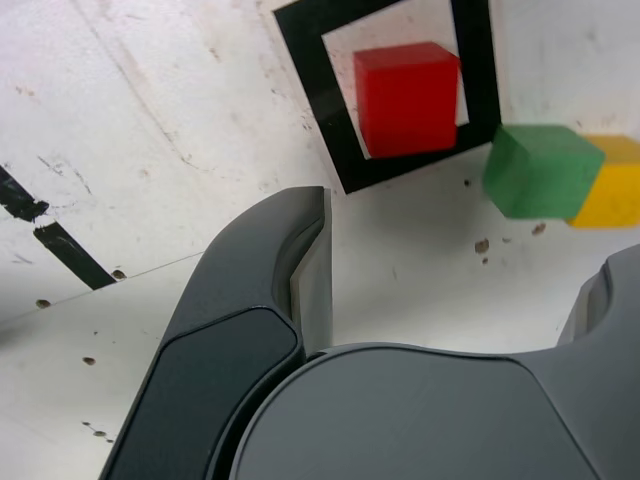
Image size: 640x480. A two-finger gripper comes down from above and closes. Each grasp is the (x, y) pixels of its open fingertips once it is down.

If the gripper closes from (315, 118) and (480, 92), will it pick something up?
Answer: Yes

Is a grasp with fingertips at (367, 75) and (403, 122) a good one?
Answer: No

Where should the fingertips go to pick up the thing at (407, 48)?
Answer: [[335, 100], [459, 83]]

